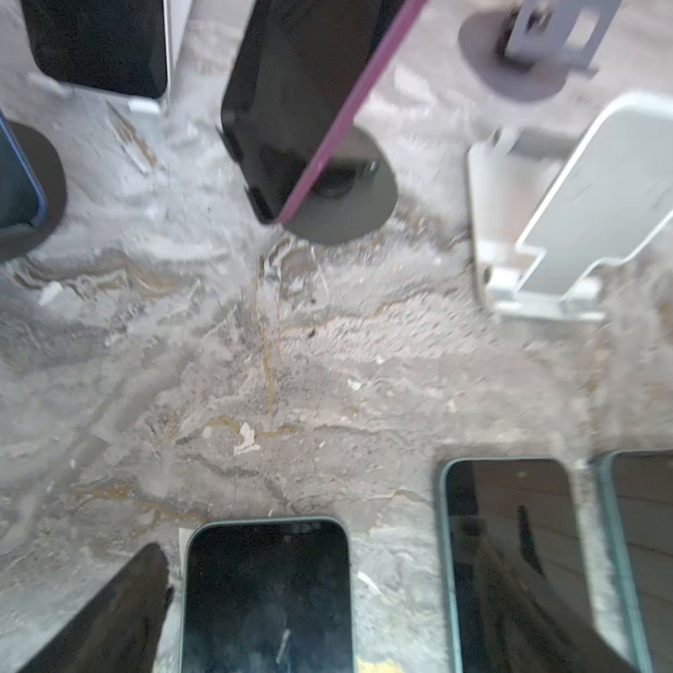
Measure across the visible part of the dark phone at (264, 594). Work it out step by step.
Physical size ≈ 7.0 cm
Edge pixels: (184, 594), (350, 594)
Apparent size = 350 − 184 = 166 px
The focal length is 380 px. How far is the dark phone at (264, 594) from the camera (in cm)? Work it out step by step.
Depth = focal length × physical size ÷ apparent size = 380 × 7.0 ÷ 166 = 16.0 cm
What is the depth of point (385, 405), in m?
0.199
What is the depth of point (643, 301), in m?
0.244
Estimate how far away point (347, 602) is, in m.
0.166
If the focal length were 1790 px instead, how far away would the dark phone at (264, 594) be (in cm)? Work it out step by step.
Depth = focal length × physical size ÷ apparent size = 1790 × 7.0 ÷ 166 = 75.5 cm
